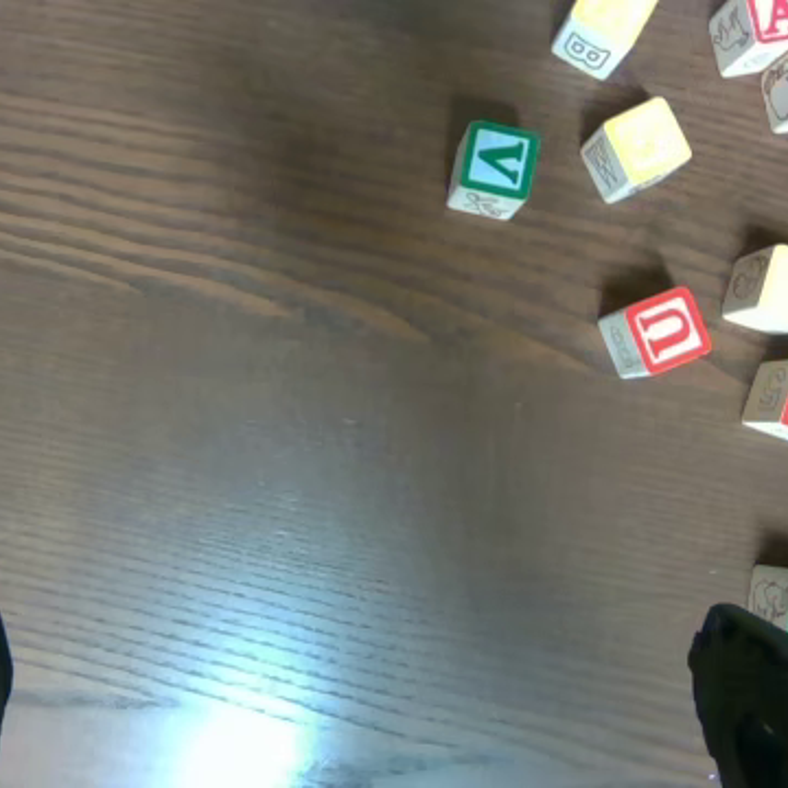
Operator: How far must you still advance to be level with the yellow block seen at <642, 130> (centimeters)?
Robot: 24.8 cm
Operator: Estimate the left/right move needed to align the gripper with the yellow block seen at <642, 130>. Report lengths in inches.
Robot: Right: 5.0 in
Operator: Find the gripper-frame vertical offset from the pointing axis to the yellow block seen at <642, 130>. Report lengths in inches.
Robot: Up: 1.6 in
